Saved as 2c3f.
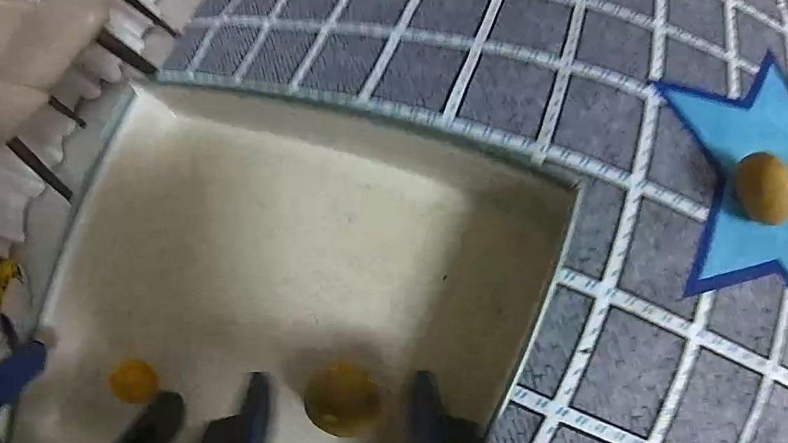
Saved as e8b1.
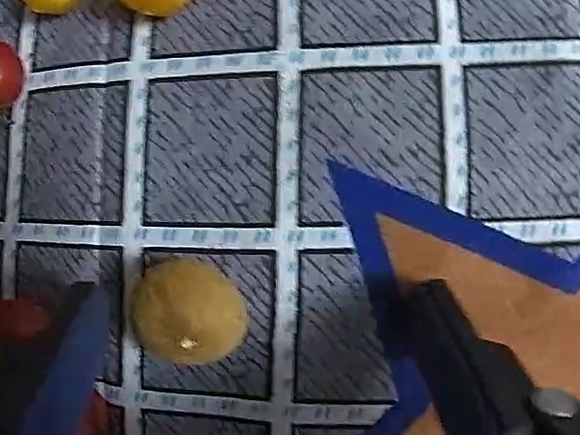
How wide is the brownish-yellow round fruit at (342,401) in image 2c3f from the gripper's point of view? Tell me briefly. About 1.1 in.
